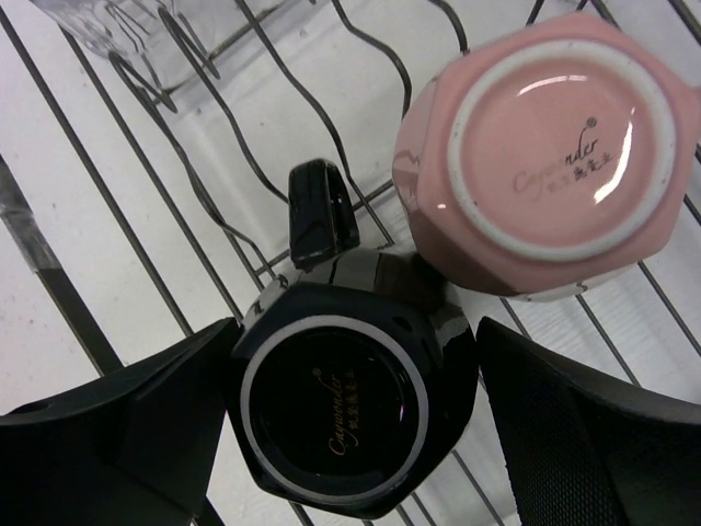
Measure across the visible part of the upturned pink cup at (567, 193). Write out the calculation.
True size ≈ 5.9 cm
Opposite edges: (504, 36), (603, 279)
Size in pixels = √((603 - 504)² + (279 - 36)²) = 262 px
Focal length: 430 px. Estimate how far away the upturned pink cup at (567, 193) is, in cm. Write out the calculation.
Depth = focal length · true size / size in pixels = 430 · 5.9 / 262 = 9.7 cm
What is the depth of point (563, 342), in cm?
22.3
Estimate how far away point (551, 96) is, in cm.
9.2
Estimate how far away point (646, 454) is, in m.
0.062
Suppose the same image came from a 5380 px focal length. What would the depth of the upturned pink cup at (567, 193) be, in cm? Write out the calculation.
Depth = focal length · true size / size in pixels = 5380 · 5.9 / 262 = 121.2 cm
